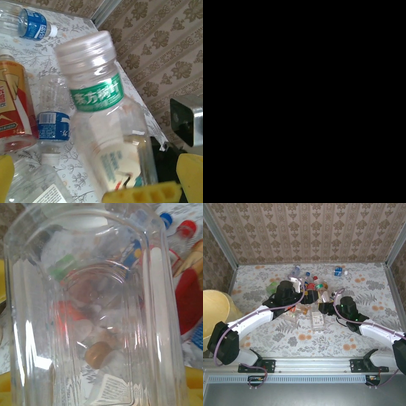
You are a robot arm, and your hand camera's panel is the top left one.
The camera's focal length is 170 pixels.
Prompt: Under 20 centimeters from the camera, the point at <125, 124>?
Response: yes

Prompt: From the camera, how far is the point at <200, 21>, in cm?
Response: ~54.5 centimeters

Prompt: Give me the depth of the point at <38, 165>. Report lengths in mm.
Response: ~279 millimeters

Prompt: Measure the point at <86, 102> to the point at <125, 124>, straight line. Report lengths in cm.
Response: ~3.2 centimeters

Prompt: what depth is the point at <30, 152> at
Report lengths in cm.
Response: ~27.9 centimeters

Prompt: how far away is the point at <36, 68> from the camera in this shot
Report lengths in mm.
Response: ~377 millimeters

